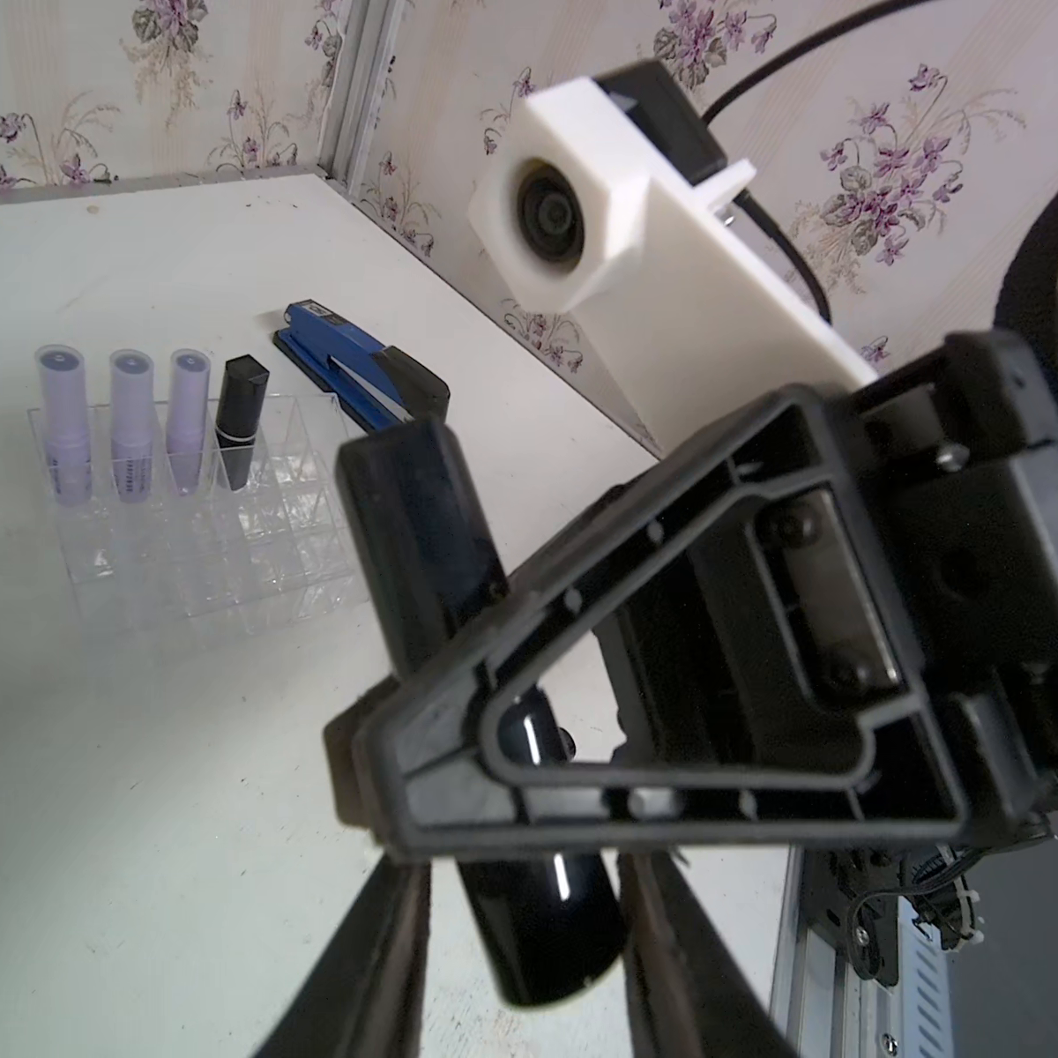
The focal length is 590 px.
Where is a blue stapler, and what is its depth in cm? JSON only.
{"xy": [389, 391], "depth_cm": 43.9}
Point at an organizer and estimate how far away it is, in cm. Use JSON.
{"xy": [206, 548], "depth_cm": 33.8}
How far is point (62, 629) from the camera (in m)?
0.28
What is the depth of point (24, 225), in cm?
42.8
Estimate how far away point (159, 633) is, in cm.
30.3
